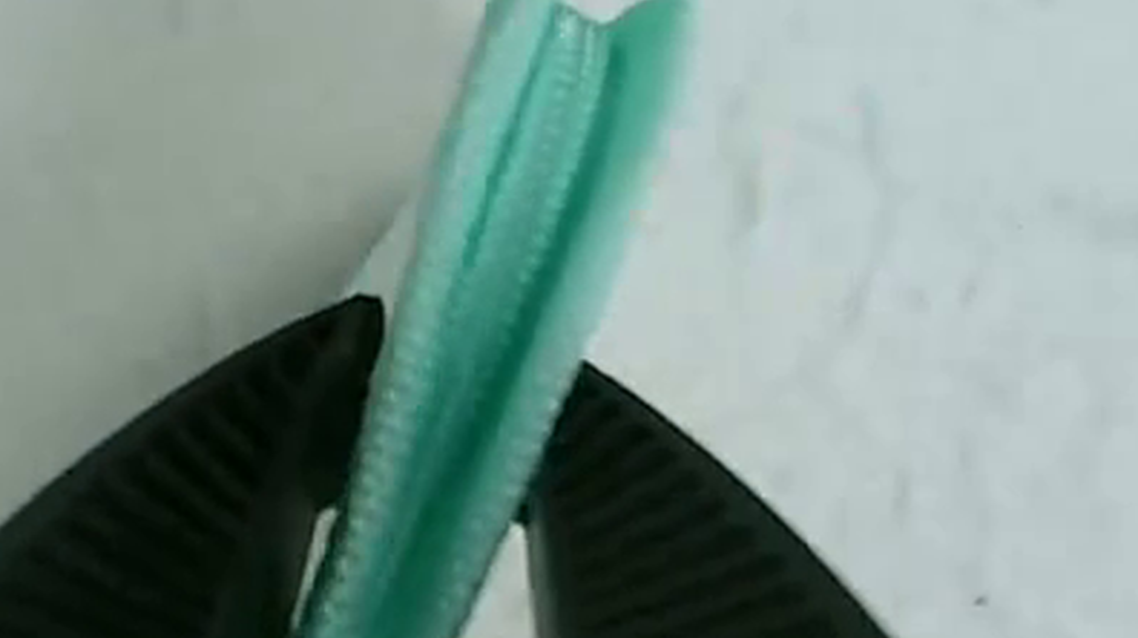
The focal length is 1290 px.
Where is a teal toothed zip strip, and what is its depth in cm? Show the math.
Pixel: (469, 337)
Endpoints: (388, 331), (566, 388)
Apparent span = sqrt((566 - 388)**2 + (388 - 331)**2) = 187 px
Real span ~ 1.8 cm
Distance = focal length * real span / apparent span = 1290 * 1.8 / 187 = 12.4 cm
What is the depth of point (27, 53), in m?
0.337
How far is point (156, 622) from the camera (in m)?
0.089
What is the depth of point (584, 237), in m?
0.132
